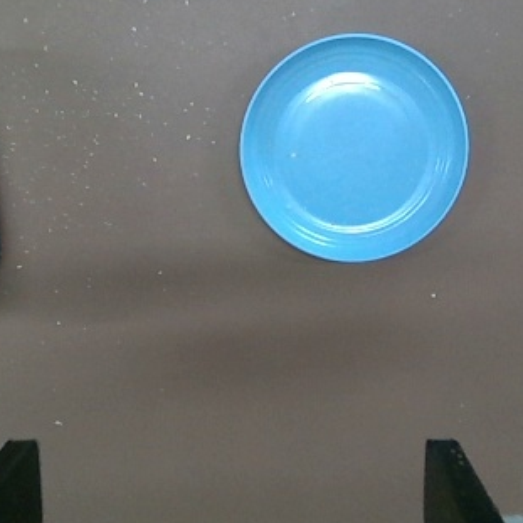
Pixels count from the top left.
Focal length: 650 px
In the real world, how wide is the blue plate?
[A] 67.8 centimetres
[B] 19.7 centimetres
[C] 36.6 centimetres
[D] 125.8 centimetres
[B]

how far away is the blue plate from the camera in this shot
[A] 91.5 centimetres
[B] 57.9 centimetres
[B]

